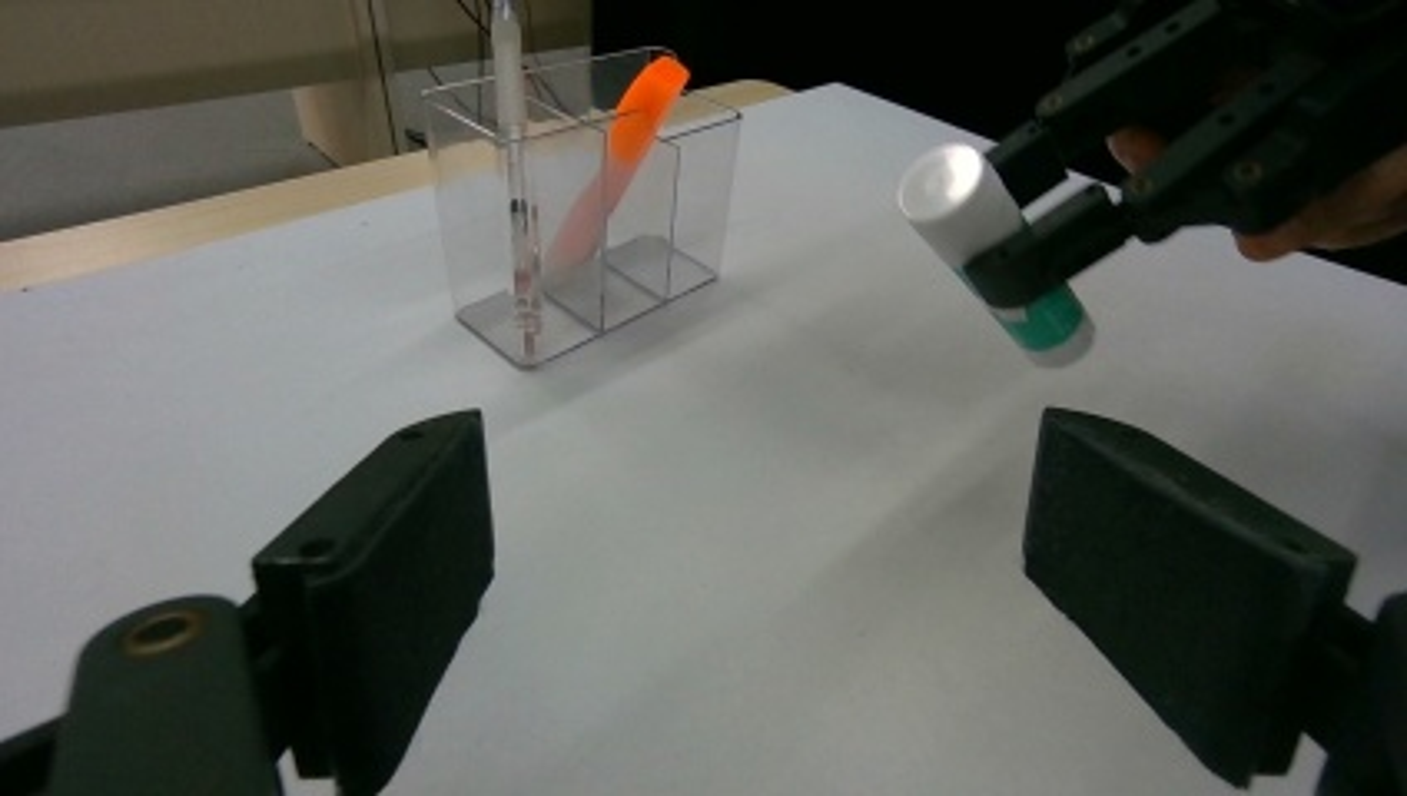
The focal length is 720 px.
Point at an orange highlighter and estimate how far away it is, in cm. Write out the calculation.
Location: (658, 87)
Edges: (558, 268), (671, 58)
Span in the image = √((671 - 558)² + (268 - 58)²) = 238 px
Physical span ≈ 9.4 cm
Depth = focal length · physical span / span in the image = 720 · 9.4 / 238 = 28.4 cm
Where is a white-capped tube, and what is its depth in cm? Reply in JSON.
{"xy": [960, 207], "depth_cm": 19.4}
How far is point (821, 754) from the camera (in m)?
0.195
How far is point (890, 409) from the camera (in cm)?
31.0
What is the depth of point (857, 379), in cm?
32.4
